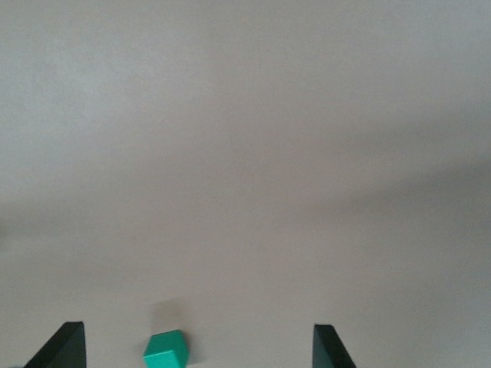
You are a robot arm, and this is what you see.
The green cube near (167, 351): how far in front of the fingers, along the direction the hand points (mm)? 375 millimetres.
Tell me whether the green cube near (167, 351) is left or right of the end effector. Left.
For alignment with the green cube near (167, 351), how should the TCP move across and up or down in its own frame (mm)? Left: 74 millimetres, down: 215 millimetres.
